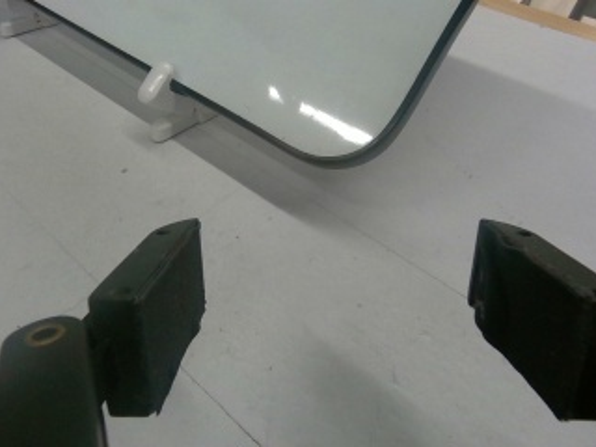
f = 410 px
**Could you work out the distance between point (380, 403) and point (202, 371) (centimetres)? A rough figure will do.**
6 centimetres

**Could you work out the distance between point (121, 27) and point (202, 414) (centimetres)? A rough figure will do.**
20 centimetres

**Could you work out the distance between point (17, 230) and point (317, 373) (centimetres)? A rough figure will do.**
14 centimetres

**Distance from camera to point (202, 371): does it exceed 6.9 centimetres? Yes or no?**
yes

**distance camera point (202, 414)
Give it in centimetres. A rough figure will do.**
13 centimetres

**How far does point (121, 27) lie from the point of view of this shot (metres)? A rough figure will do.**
0.22 metres

